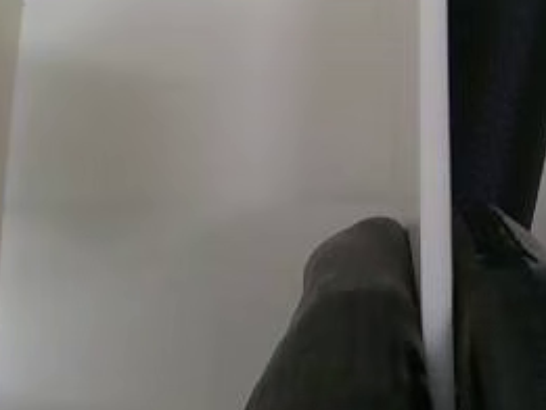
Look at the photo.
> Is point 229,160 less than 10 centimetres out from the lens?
nope
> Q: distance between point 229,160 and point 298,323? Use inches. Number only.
2.4
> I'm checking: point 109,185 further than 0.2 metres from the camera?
nope
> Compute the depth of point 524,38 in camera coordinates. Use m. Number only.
0.139
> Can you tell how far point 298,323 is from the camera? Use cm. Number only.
7.7
